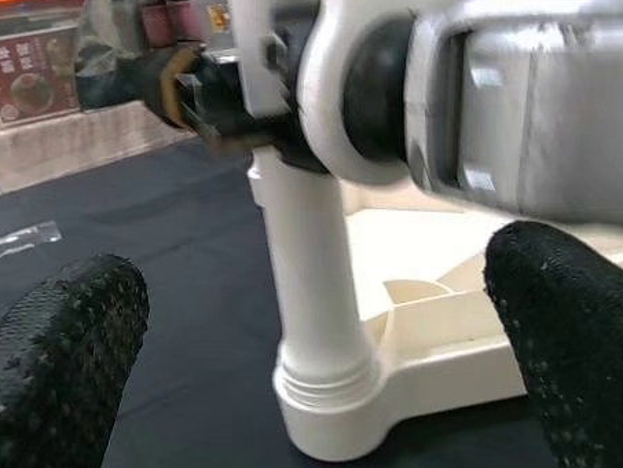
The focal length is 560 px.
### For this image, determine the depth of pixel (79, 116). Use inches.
It's 46.7 in away.

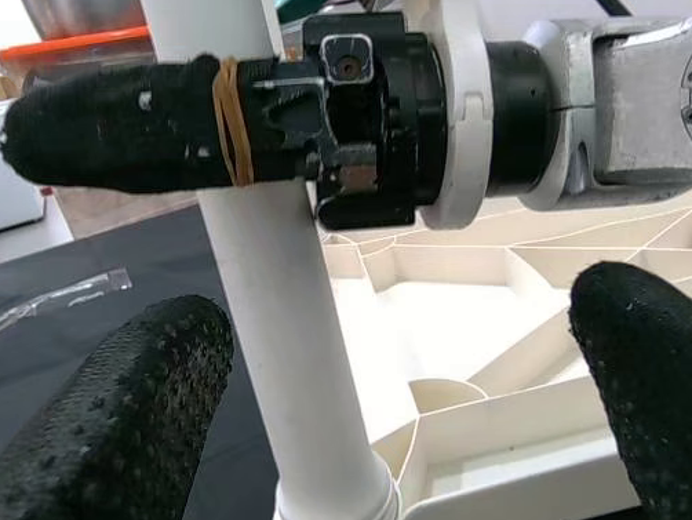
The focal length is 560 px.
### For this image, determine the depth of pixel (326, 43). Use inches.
It's 5.3 in away.

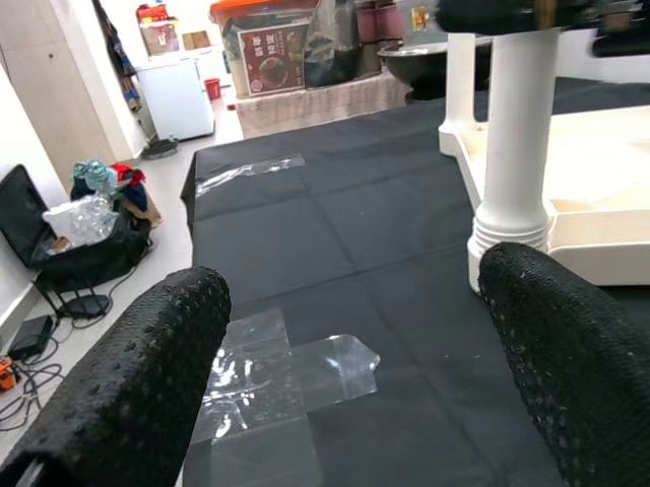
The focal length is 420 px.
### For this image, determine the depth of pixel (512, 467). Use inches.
It's 7.7 in away.

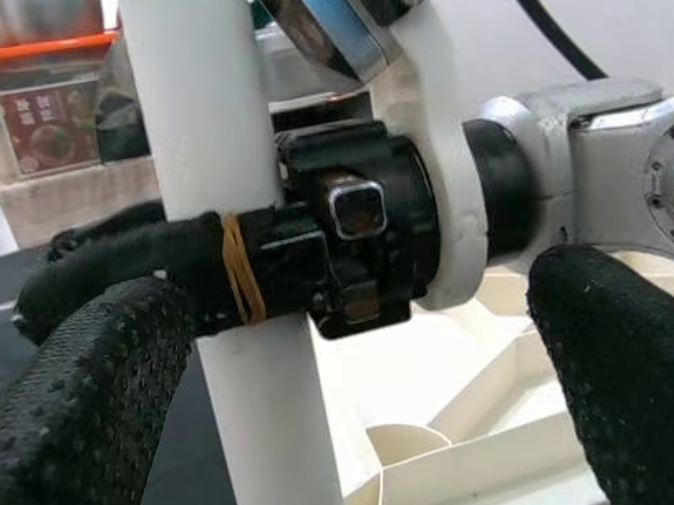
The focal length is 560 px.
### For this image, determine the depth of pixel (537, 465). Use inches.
It's 10.7 in away.

